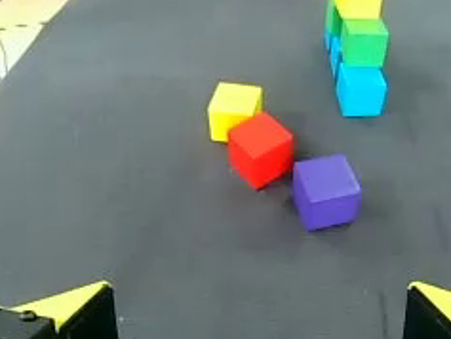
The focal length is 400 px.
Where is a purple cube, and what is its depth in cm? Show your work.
Pixel: (324, 189)
Opposite edges: (320, 156), (333, 228)
Size in the image = √((333 - 320)² + (228 - 156)²) = 73 px
Actual size ≈ 4.2 cm
Distance = focal length × actual size / size in the image = 400 × 4.2 / 73 = 23.0 cm
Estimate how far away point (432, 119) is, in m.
0.30
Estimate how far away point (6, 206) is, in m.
0.24
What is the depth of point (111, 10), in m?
0.43
